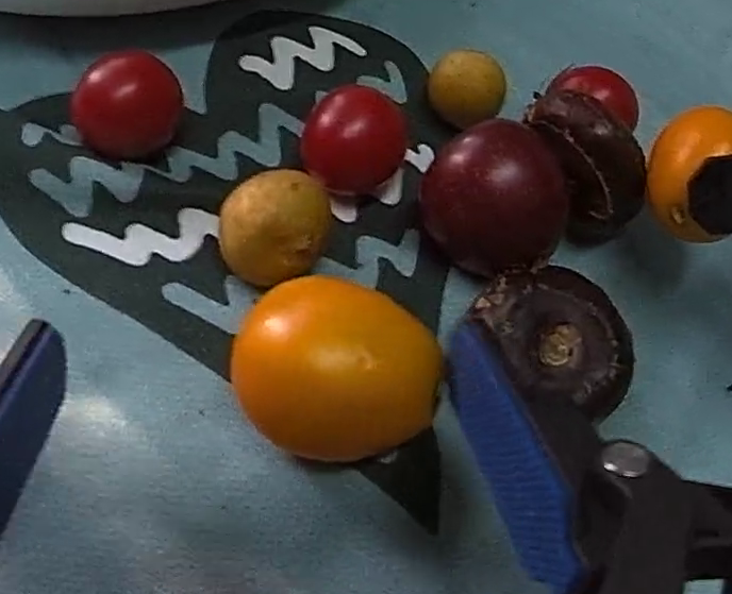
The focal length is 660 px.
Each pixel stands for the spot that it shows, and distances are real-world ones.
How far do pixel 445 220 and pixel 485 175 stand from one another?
0.049ft

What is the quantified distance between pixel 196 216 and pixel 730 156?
0.446 ft

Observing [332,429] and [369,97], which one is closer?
[332,429]

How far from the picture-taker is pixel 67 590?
0.113 meters

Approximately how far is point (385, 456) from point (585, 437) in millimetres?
60

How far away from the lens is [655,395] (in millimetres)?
163

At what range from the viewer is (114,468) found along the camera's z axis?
128 millimetres

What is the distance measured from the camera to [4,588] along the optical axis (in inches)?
4.29

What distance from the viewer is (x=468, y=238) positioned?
0.158 m

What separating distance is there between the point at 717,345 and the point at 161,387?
0.504ft

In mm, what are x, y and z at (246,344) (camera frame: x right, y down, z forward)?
(-22, 9, 123)

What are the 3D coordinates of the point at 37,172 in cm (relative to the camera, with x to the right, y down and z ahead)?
(-8.7, -3.1, 15.6)

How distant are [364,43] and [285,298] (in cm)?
12.5

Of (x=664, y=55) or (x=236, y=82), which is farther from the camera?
(x=664, y=55)

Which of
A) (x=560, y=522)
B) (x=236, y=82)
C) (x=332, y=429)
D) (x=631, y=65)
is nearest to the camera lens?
(x=560, y=522)

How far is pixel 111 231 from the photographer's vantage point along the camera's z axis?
0.159 m

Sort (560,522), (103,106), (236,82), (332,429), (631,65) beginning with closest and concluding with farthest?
(560,522)
(332,429)
(103,106)
(236,82)
(631,65)

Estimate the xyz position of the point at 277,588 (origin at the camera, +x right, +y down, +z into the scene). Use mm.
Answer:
(-15, 60, 123)

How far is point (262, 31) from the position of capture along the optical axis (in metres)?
0.205

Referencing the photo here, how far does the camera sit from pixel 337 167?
0.544 ft

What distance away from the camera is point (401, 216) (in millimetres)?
180

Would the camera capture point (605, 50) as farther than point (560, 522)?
Yes

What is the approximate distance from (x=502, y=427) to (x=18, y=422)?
7.3cm
